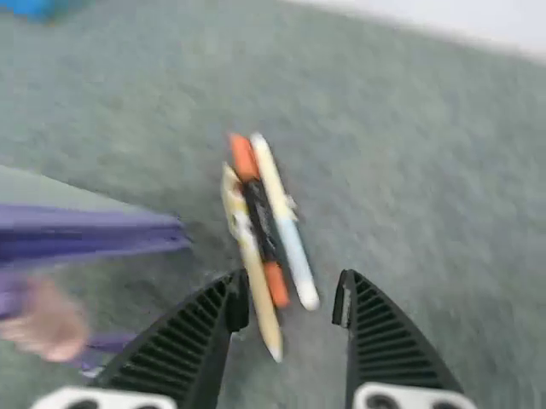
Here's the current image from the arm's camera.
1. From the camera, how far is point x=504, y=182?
That's 27.9 centimeters.
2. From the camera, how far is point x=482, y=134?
That's 30.2 centimeters.
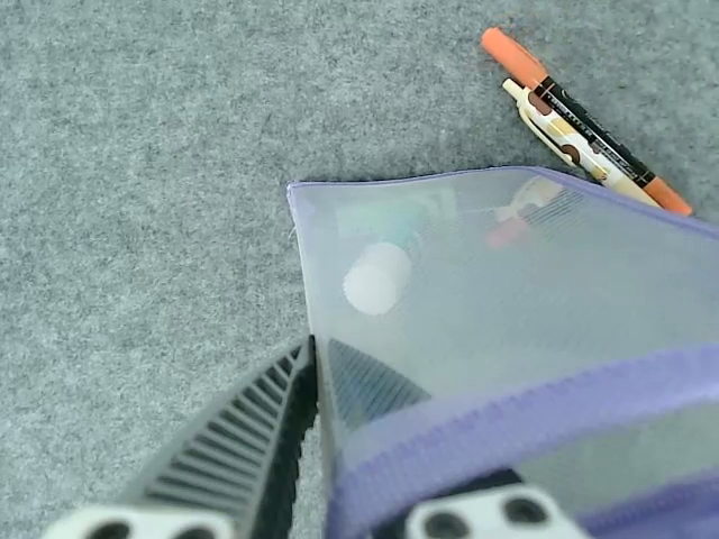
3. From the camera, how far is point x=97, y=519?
That's 7.2 centimeters.
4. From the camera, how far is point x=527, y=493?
That's 7.4 centimeters.
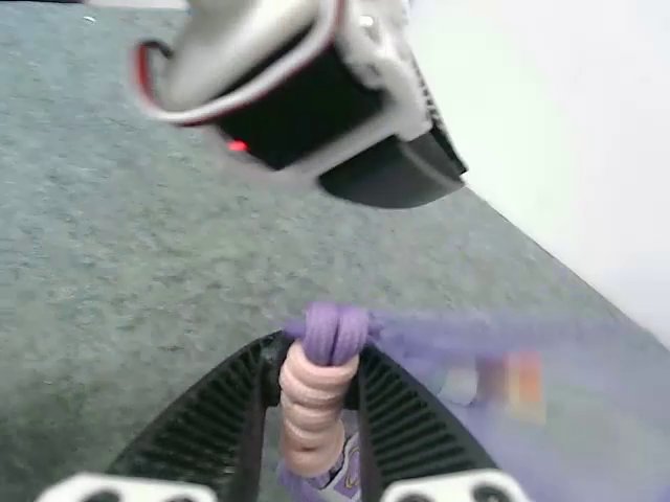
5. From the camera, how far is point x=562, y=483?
That's 30.6 centimeters.
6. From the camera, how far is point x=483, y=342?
That's 37.5 centimeters.
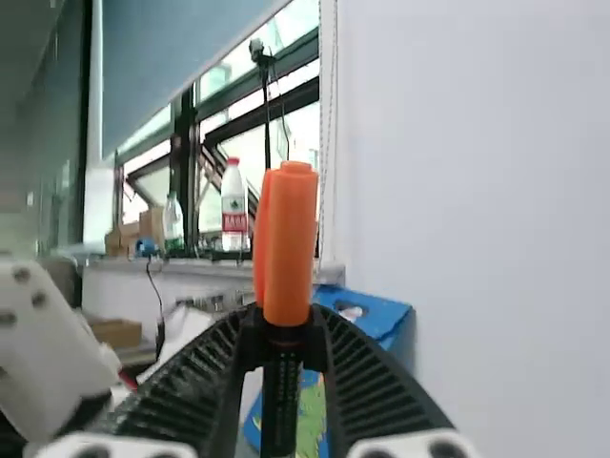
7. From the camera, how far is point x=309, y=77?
That's 112.6 centimeters.
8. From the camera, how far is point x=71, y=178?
That's 249.6 centimeters.
